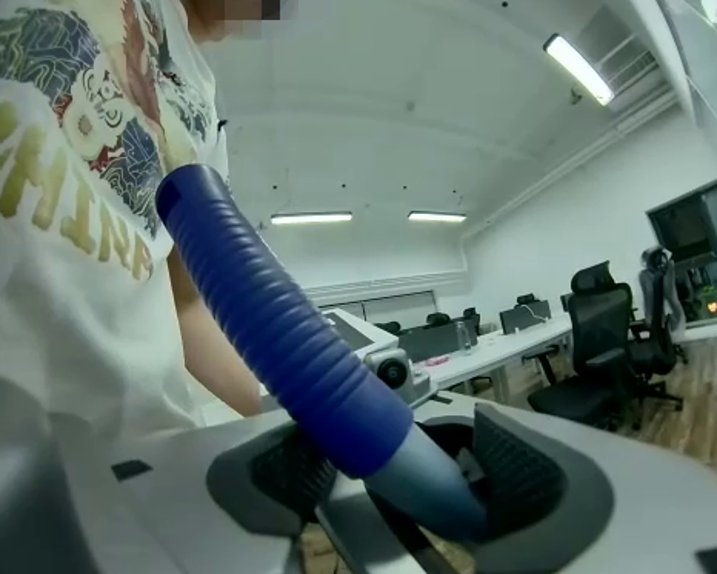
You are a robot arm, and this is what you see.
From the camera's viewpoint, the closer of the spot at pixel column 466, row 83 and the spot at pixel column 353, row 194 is the spot at pixel column 466, row 83.
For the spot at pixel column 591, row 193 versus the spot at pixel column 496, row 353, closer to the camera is the spot at pixel column 496, row 353.
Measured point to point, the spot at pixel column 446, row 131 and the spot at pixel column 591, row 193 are 2.47m apart.
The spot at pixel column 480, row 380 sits 3.01m from the camera.
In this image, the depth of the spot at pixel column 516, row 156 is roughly 3.11m.
